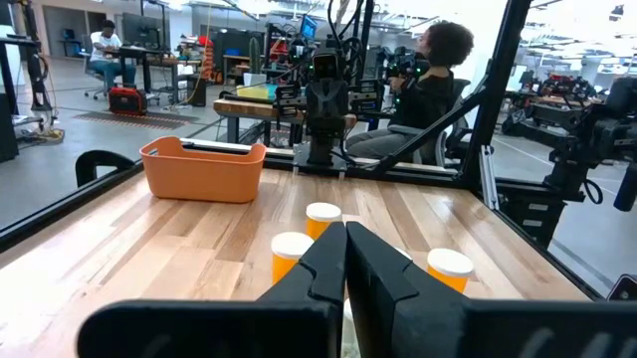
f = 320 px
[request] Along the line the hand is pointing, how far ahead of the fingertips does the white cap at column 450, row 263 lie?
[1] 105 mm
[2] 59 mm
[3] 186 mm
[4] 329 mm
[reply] 3
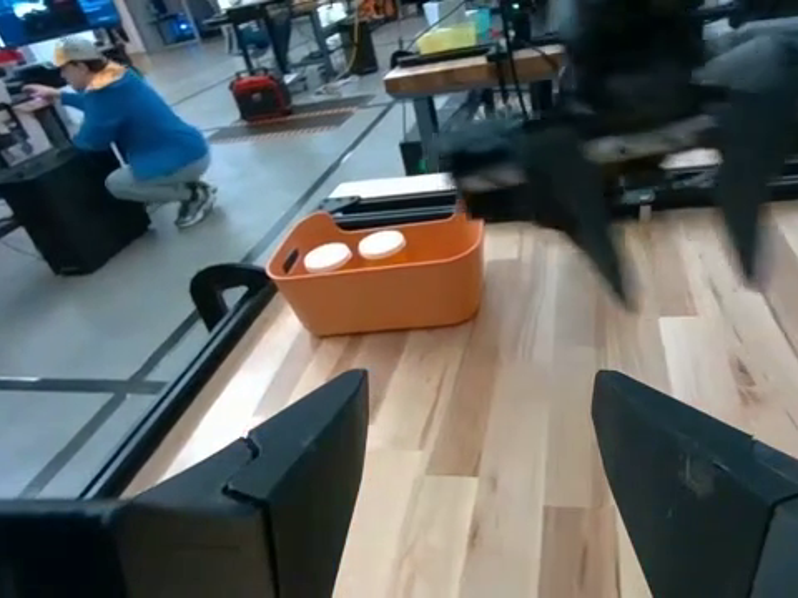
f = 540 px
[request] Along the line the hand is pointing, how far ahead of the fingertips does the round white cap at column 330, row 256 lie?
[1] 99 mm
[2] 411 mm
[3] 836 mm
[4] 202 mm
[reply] 2
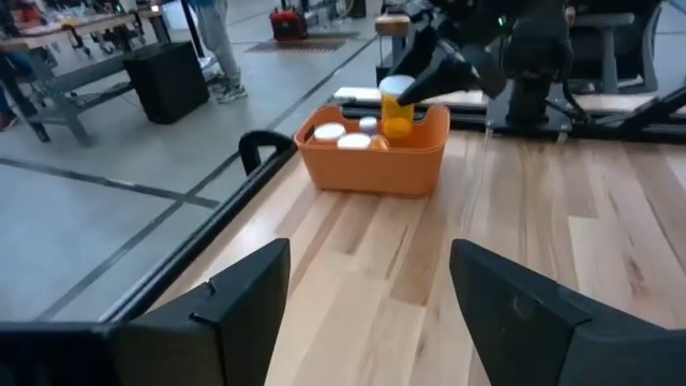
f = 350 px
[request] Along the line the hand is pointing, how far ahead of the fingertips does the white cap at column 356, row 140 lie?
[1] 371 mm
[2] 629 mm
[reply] 1
